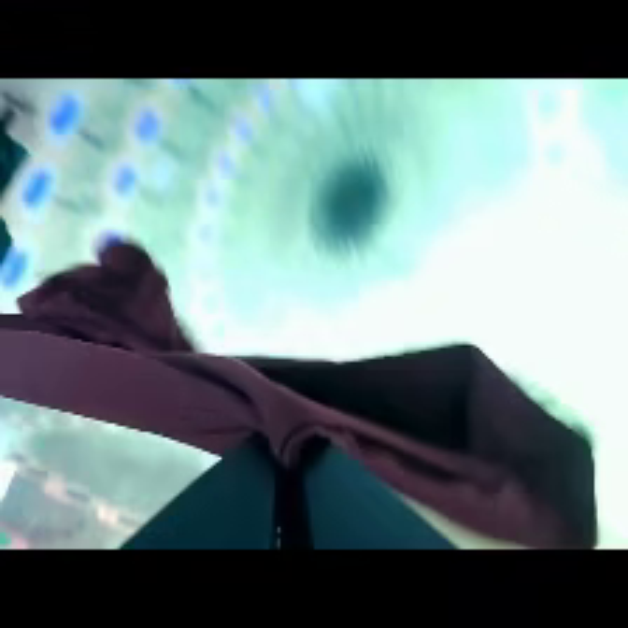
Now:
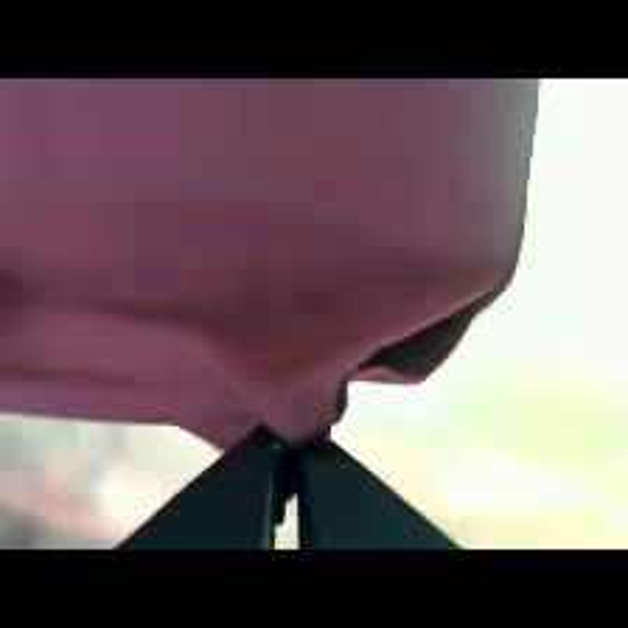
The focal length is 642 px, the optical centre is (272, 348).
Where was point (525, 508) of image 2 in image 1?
out of view
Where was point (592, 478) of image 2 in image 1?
out of view
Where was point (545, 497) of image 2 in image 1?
out of view
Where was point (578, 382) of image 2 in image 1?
out of view
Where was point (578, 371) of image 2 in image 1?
out of view
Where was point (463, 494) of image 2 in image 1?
out of view
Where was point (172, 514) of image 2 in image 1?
on the gripper
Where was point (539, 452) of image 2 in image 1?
out of view
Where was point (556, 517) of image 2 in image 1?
out of view
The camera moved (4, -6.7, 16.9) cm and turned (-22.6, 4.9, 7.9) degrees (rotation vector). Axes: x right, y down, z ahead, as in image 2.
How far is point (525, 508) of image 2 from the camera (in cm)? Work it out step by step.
Same point in image 1: out of view, so can't triangulate
Depth by eye ≈ 32.5 cm
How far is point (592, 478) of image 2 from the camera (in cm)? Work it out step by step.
Same point in image 1: out of view, so can't triangulate
Depth by eye ≈ 30.9 cm
